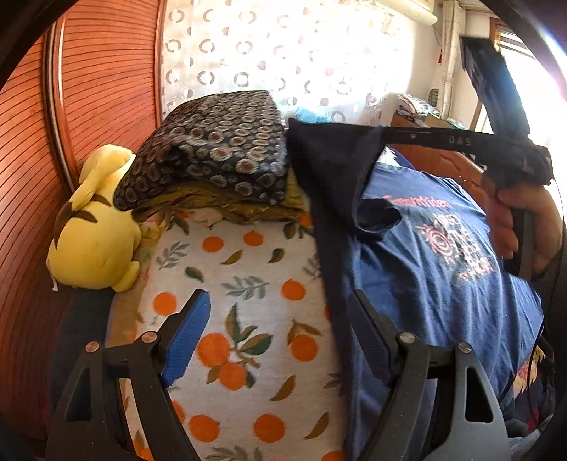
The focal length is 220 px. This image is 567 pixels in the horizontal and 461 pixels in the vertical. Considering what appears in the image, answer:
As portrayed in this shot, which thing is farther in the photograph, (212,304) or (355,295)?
(212,304)

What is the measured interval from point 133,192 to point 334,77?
205.9 cm

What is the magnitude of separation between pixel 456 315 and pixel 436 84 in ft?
8.26

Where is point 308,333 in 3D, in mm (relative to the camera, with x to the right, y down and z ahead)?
(22, 70, 151)

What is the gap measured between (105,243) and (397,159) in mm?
1541

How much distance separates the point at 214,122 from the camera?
0.704ft

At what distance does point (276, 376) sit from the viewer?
12.6 cm

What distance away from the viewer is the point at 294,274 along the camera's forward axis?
18.8cm

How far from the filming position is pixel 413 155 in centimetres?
161.3

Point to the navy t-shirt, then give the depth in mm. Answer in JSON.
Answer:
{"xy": [436, 283], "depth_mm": 197}

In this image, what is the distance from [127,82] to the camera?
0.51m

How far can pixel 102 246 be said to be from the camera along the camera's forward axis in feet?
1.01

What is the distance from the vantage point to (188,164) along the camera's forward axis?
160 millimetres

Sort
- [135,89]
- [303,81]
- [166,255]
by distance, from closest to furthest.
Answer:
[166,255] → [135,89] → [303,81]

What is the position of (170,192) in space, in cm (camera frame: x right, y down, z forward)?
(-10.2, -4.4, 18.6)

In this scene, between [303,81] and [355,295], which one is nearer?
[355,295]

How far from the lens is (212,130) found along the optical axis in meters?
0.20

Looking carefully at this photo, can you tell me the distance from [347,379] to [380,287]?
92mm
